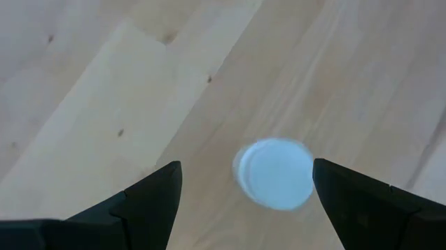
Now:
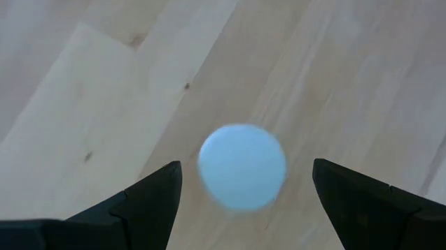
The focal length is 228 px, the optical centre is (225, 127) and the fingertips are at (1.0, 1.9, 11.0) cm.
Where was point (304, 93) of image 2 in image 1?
[309, 92]
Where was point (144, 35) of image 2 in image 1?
[175, 33]
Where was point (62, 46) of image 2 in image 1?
[106, 38]
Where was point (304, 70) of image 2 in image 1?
[310, 71]
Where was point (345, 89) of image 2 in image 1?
[345, 90]
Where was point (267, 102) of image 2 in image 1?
[276, 97]
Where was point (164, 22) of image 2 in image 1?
[193, 23]
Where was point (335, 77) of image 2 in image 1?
[337, 79]
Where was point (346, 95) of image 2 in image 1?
[346, 95]
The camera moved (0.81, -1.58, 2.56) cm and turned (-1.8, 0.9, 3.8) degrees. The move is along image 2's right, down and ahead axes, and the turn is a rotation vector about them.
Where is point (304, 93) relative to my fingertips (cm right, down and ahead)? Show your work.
Match in image 1: (309, 92)
Lens distortion: small
Corrected for the turn = (309, 92) rotated by (1.8, -0.9, -3.8) degrees = (303, 79)
Shift in y = 79 − 93 = -14 px
Pixels from centre = 79 − 127 = -48 px
Depth = (focal length × move down − pixels from centre × move ahead) ÷ shift = (228 × (-1.58) − (-48) × 2.56) ÷ (-14) = (-360.24 − (-122.88)) ÷ (-14) = -237.36 ÷ (-14) = 17.0 cm
Right of the camera = (x − centre x) × depth ÷ focal length = (304 − 225) × 17.0 ÷ 228 = 5.9 cm
Down from the camera = (y − centre y) × depth ÷ focal length = (93 − 127) × 17.0 ÷ 228 = -2.5 cm
From the fingertips = (right, down, depth) − fingertips = (5.9, -2.5, 17.0) − (1.0, 1.9, 11.0) = (4.9, -4.4, 6.0) cm
Between the fingers? no
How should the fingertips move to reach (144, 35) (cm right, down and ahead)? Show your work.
Match in image 1: (175, 33)
Lens distortion: small
Corrected for the turn = (175, 33) rotated by (1.8, -0.9, -3.8) degrees = (164, 28)
Shift in x = 164 − 144 = 20 px
Pixels from centre = 164 − 225 = -61 px
Depth = (focal length × move right − pixels from centre × move ahead) ÷ shift = (228 × 0.81 − (-61) × 2.56) ÷ 20 = (184.68 − (-156.16)) ÷ 20 = 340.84 ÷ 20 = 17.0 cm
Right of the camera = (x − centre x) × depth ÷ focal length = (144 − 225) × 17.0 ÷ 228 = -6.0 cm
Down from the camera = (y − centre y) × depth ÷ focal length = (35 − 127) × 17.0 ÷ 228 = -6.9 cm
From the fingertips = (right, down, depth) − fingertips = (-6.0, -6.9, 17.0) − (1.0, 1.9, 11.0) = (-7.0, -8.8, 6.0) cm
Between the fingers? no
